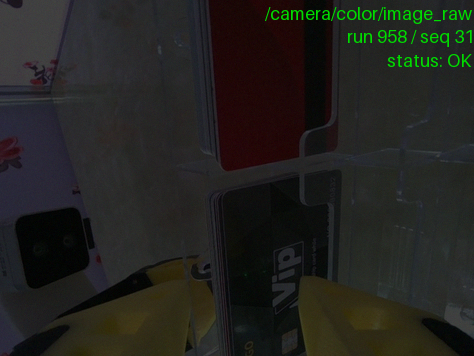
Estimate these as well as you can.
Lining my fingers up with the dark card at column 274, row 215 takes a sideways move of 12 mm to the right.
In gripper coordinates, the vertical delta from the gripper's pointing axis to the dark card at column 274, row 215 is 13 mm up.
